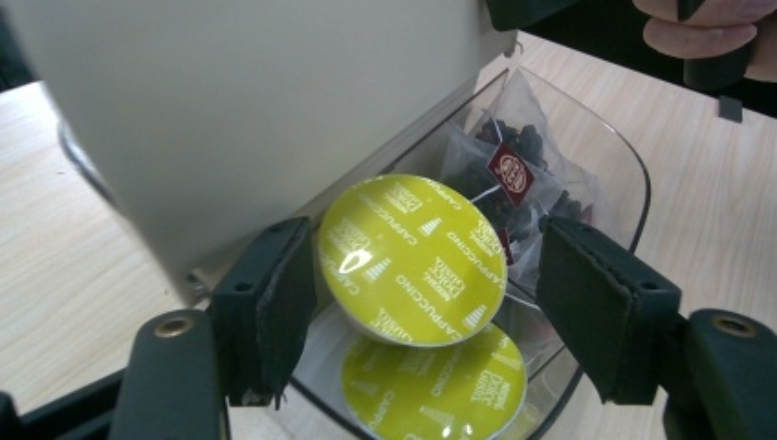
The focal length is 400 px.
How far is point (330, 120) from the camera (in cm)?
10.1
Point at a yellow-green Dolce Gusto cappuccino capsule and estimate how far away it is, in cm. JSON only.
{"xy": [411, 255], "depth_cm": 9.3}
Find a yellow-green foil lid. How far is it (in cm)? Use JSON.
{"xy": [424, 393], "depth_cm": 10.7}
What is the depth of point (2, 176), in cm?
27.3
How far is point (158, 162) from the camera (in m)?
0.069
